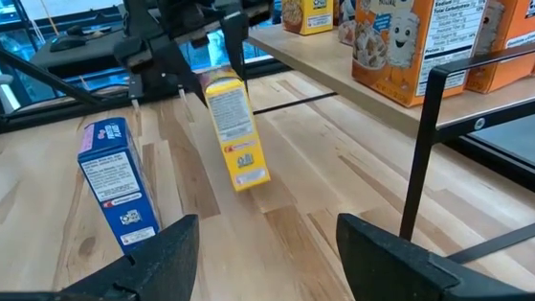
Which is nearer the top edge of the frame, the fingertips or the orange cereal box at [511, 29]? the orange cereal box at [511, 29]
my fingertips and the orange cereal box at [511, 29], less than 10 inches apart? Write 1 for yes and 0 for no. 1
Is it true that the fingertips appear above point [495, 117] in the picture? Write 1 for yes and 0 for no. 0
